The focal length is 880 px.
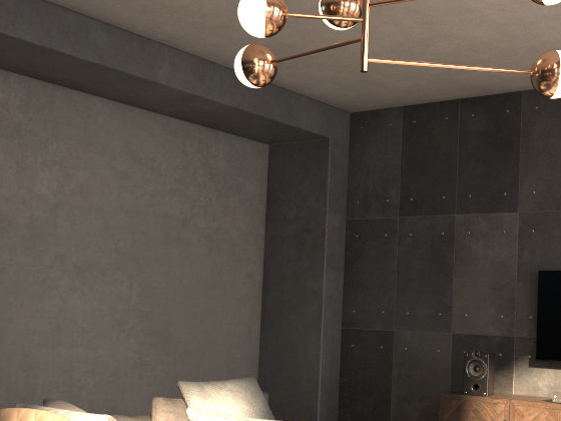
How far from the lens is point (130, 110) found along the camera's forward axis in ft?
24.1

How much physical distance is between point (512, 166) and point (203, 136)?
271 cm

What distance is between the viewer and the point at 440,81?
283 inches

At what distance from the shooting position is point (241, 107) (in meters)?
7.27

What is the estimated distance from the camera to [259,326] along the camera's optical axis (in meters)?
8.43

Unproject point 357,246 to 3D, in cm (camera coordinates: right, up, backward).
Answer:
(71, -33, -820)

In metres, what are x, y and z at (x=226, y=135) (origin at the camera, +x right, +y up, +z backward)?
(-0.48, 0.68, -8.20)

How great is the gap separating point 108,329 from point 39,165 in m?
1.39

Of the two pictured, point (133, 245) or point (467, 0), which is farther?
point (133, 245)

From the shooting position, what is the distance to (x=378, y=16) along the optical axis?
5.77 m

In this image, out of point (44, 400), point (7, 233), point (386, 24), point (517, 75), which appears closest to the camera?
point (44, 400)

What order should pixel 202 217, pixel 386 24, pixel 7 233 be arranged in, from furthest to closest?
1. pixel 202 217
2. pixel 7 233
3. pixel 386 24

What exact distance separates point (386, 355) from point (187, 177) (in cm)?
236

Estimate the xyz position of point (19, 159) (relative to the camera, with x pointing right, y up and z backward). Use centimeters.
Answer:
(-187, 36, -653)

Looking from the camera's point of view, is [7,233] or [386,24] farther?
[7,233]

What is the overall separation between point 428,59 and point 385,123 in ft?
5.18

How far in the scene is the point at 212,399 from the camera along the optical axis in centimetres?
426

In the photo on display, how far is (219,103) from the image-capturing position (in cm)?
710

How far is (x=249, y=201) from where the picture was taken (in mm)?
8401

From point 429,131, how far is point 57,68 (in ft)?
10.7

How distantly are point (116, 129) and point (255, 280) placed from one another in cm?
207

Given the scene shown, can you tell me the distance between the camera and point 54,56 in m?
6.06

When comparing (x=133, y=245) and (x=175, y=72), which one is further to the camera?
(x=133, y=245)
